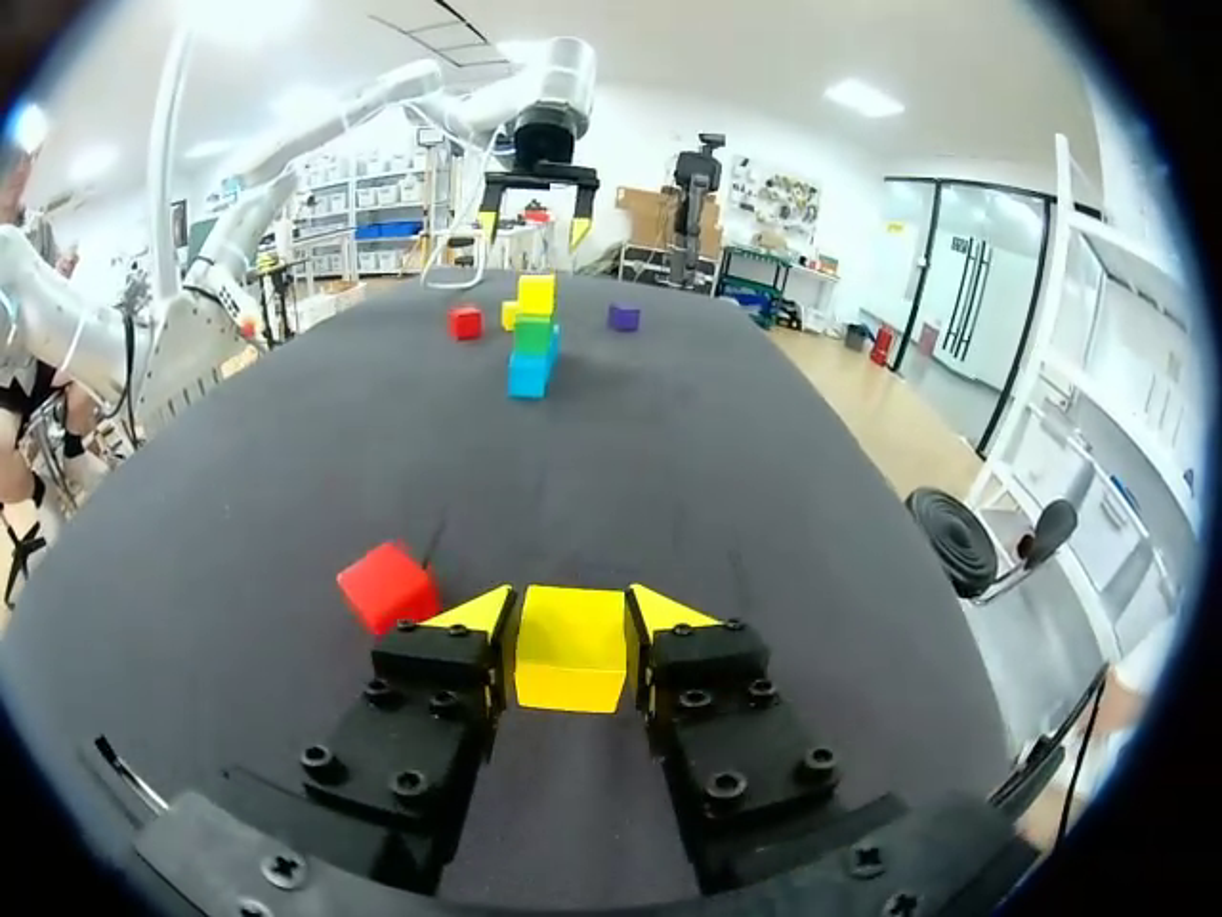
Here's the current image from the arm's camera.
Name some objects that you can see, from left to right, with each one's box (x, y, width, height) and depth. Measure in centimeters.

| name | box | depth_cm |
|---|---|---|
| red cube | [336, 543, 105, 93] | 13.4 |
| blue storage bin | [380, 220, 44, 17] | 382.8 |
| red cube | [449, 306, 34, 34] | 43.1 |
| blue cube | [508, 353, 44, 46] | 32.4 |
| green cube | [514, 313, 40, 42] | 32.3 |
| purple cube | [607, 304, 33, 28] | 50.9 |
| cardboard box | [617, 187, 105, 73] | 363.1 |
| black humanoid robot | [668, 134, 58, 154] | 211.7 |

